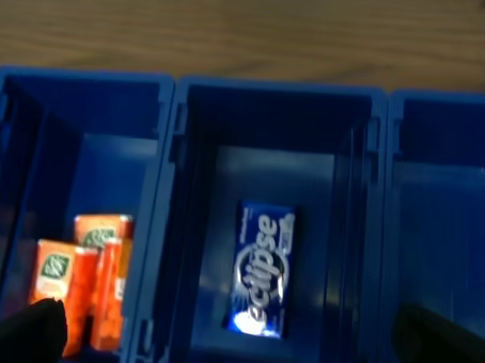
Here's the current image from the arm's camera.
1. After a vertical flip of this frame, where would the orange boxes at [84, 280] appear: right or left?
left
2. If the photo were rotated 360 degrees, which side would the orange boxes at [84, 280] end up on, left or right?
left
